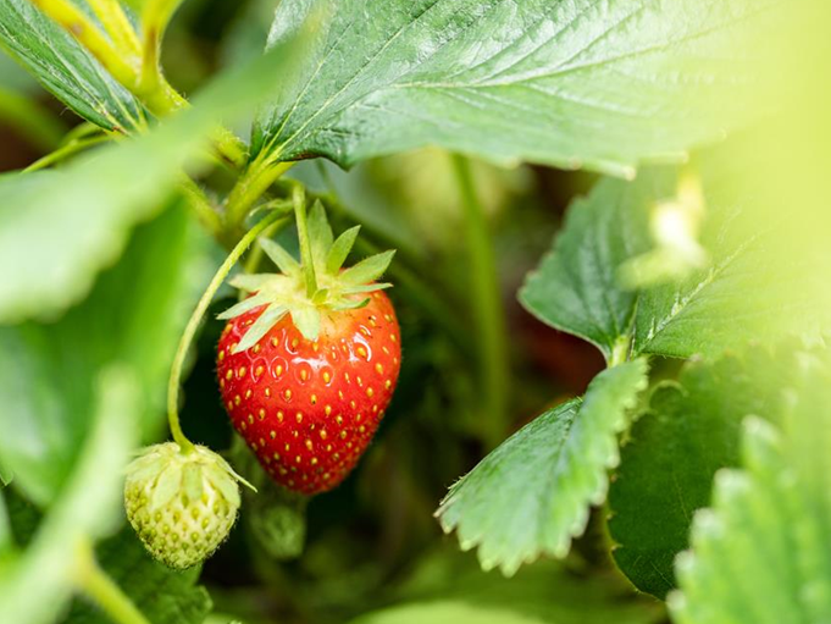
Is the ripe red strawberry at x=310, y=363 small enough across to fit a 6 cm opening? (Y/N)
Y
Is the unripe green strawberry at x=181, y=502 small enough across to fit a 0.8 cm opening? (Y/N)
N
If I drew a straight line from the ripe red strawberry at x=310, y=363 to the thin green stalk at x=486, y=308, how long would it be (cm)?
9.5 cm
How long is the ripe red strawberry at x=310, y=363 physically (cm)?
4.4 cm
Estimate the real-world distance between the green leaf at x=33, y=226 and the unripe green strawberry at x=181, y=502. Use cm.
6.6 cm
